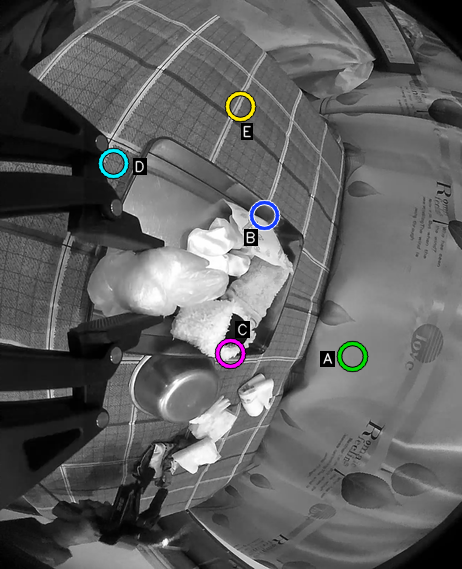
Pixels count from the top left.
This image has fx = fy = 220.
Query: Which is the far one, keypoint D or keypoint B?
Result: keypoint B
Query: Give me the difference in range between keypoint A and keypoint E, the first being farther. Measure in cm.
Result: 14.5cm
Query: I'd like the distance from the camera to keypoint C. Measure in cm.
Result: 22.4cm
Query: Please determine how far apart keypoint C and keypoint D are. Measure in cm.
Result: 22.2cm
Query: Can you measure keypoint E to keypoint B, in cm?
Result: 15.7cm
